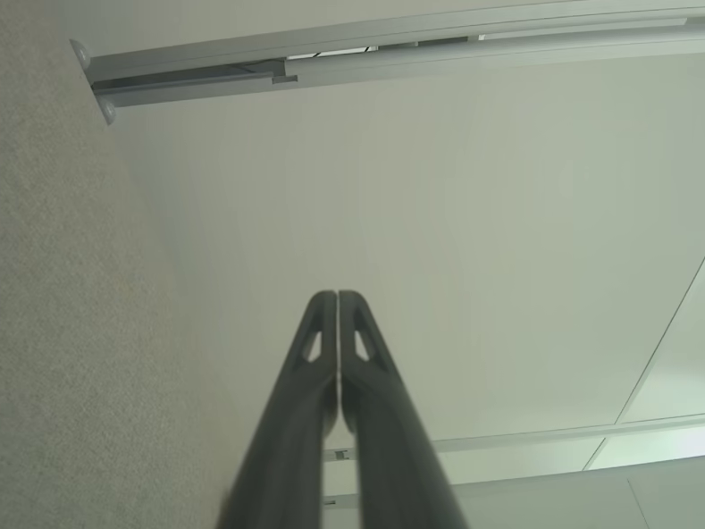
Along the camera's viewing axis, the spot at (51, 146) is 10.0in out.
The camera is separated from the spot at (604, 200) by 29.9in.
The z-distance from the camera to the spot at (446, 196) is 29.1in.
